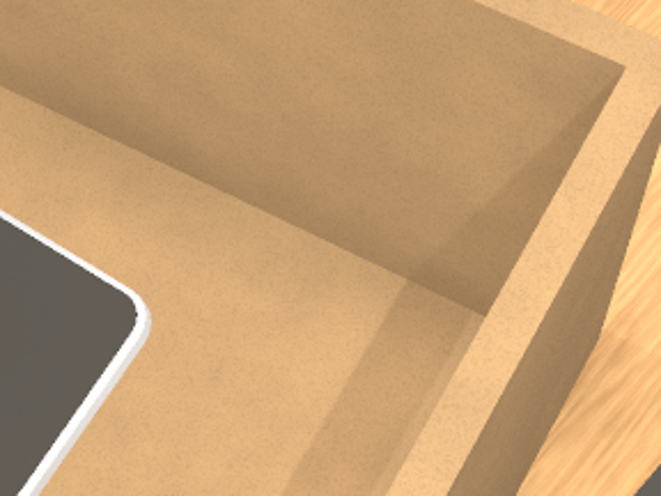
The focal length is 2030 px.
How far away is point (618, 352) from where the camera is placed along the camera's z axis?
2.247 ft

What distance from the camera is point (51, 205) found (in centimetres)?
70.4

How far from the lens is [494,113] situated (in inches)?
22.99

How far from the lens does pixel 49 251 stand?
57.7 cm

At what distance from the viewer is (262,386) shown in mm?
672

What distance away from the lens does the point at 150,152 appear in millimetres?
711
